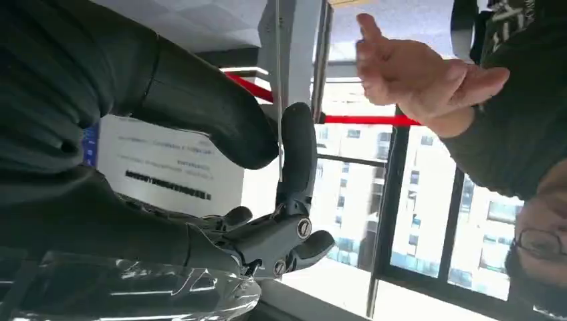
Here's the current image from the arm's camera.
Looking through the camera, the point at (x=89, y=140) is about 5.22 m away.
Seen from the camera, the point at (x=128, y=190) lies at a depth of 4.57 m.
Between the point at (x=89, y=140) and the point at (x=128, y=190), the distance is 1.53 m.
